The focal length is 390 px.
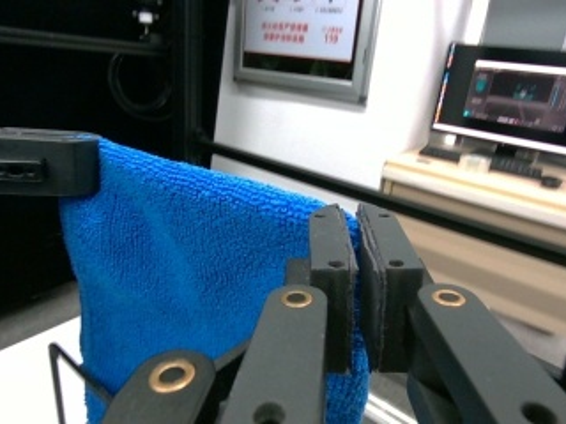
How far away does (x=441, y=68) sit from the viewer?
1518 mm

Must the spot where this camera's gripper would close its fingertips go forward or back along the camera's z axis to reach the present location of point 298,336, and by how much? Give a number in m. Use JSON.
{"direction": "back", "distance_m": 0.055}

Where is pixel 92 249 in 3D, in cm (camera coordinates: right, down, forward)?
(-8.8, 1.8, 18.6)

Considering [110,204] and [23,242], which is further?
[23,242]

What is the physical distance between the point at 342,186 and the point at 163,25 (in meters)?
0.868

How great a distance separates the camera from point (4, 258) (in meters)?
1.401

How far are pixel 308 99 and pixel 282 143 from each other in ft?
0.714

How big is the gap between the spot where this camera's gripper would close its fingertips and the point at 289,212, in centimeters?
1.7

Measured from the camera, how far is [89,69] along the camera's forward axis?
1306 mm

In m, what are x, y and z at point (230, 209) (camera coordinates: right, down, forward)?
(-0.018, -0.001, 0.136)

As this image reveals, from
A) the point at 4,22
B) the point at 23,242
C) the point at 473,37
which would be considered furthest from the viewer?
the point at 473,37

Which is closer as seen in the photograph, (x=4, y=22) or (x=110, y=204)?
(x=110, y=204)

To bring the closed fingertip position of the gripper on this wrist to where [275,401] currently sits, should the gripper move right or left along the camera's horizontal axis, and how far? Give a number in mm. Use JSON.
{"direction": "left", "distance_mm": 19}

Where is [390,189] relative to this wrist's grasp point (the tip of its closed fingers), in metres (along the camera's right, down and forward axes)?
(0.359, -0.084, 1.213)

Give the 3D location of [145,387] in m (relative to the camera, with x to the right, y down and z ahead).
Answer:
(-0.018, 0.023, 0.052)

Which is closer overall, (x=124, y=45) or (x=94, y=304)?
(x=94, y=304)

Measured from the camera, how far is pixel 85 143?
170 millimetres

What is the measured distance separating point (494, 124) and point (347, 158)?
2.007 ft

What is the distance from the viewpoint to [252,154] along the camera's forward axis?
52.64 inches

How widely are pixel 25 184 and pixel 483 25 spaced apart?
75.27 inches

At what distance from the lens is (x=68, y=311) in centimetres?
154.0

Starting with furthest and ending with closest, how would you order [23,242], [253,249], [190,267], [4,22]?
[23,242] → [4,22] → [190,267] → [253,249]

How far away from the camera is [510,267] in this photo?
1.174 metres

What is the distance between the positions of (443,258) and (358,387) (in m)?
1.343

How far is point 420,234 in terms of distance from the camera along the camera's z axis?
1.349 meters

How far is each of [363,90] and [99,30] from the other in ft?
2.884

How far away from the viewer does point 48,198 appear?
56.95 inches
